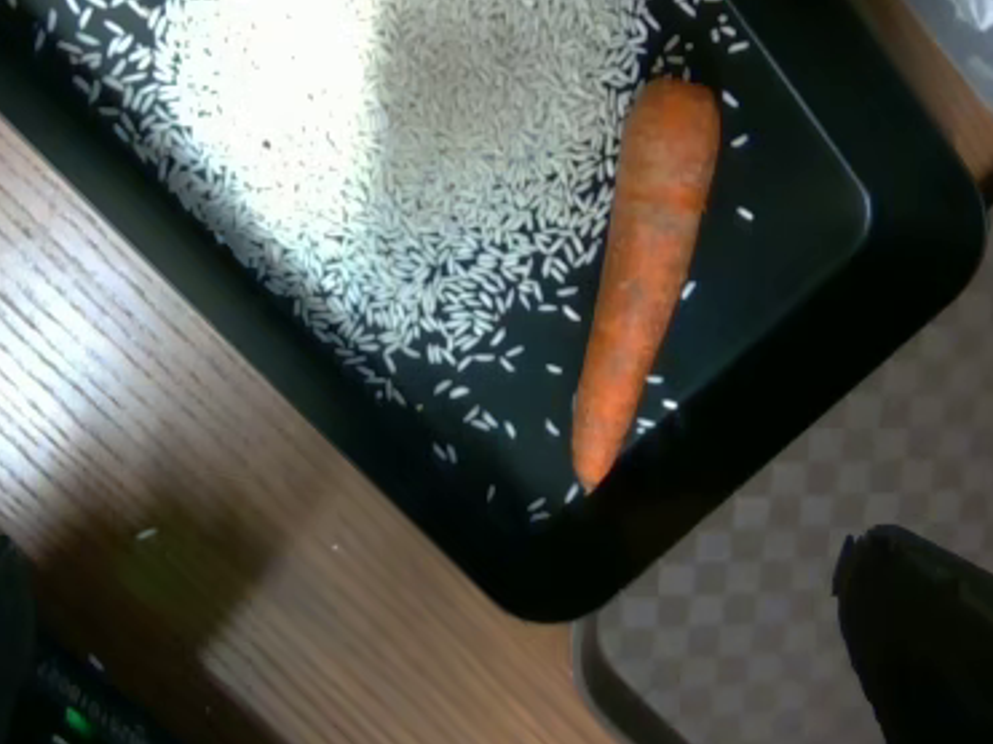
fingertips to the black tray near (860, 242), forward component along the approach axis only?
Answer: 19.4 centimetres
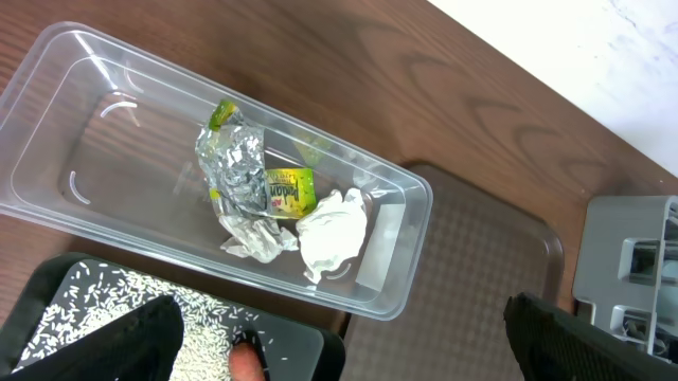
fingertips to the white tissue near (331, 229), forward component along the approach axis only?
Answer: 22.8 centimetres
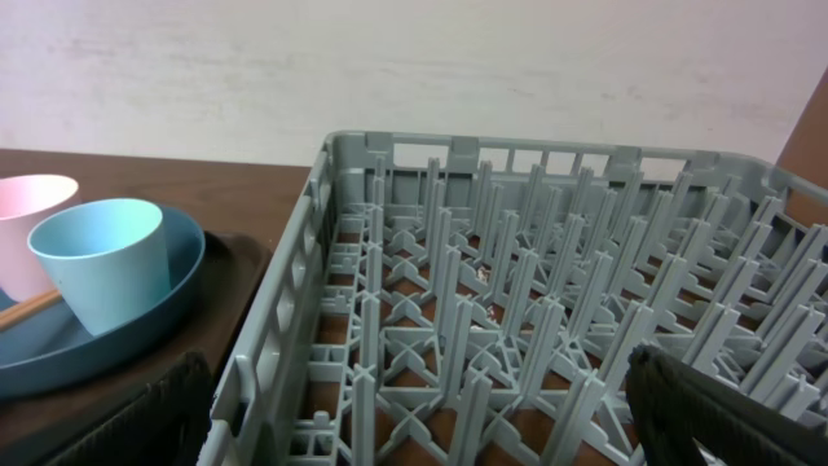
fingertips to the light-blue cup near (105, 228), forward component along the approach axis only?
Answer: 20.6 centimetres
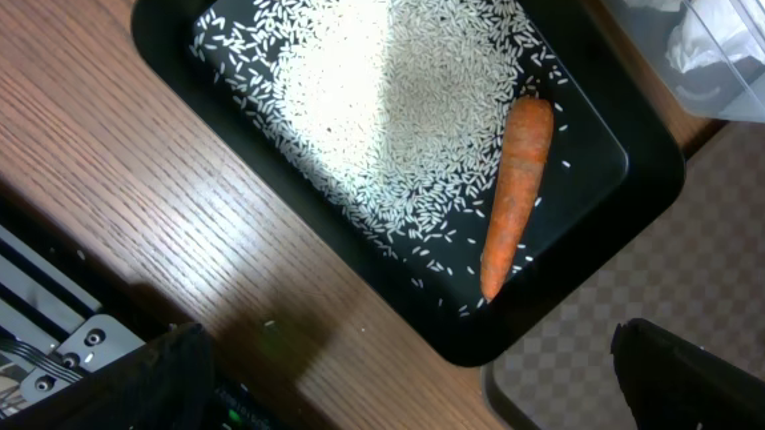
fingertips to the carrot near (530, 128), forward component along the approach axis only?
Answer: 16.9 centimetres
